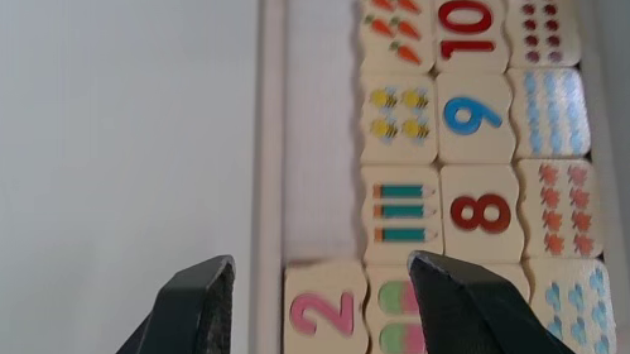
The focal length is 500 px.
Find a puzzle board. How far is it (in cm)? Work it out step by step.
Location: (432, 108)
Edges: (255, 243), (621, 243)
Size in the image = 621 - 255 = 366 px
Physical size ≈ 13.1 cm
Depth = focal length * physical size / size in the image = 500 * 13.1 / 366 = 17.9 cm
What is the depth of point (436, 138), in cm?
18.1
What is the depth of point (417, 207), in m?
0.175
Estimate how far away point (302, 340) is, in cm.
16.7
